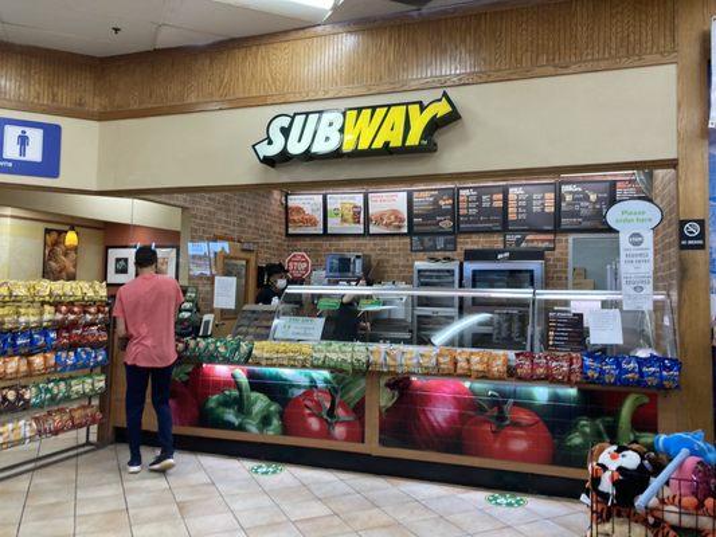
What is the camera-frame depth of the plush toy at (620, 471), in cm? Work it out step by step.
Edges: (621, 444), (621, 507)
Physical span across the view ≈ 22.1 cm
Apparent span = 507 - 444 = 63 px
Focal length ≈ 570 px
Depth = focal length · physical span / apparent span = 570 · 22.1 / 63 = 200.0 cm
